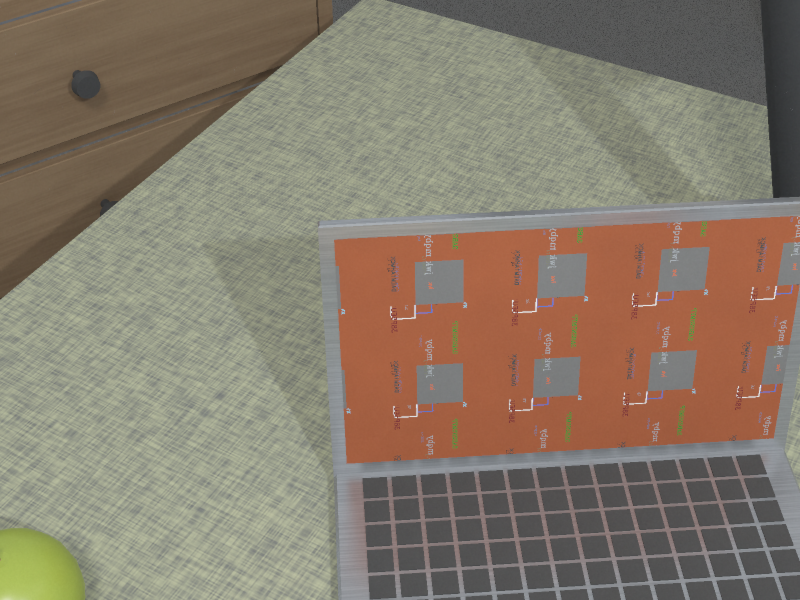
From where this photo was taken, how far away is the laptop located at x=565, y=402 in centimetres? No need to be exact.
About 78 centimeters.
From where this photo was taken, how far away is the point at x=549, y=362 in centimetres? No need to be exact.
About 77 centimeters.
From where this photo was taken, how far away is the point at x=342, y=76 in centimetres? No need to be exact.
About 118 centimeters.
